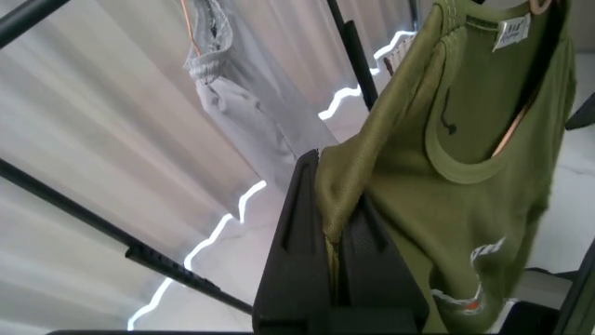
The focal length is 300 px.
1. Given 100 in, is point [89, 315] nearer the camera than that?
Yes.
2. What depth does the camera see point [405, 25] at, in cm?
194.5 cm.
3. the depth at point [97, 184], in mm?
1168 mm.
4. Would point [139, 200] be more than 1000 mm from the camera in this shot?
Yes.
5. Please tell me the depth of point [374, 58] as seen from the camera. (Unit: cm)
186.9 cm.
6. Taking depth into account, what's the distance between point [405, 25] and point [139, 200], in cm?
186.6 cm.
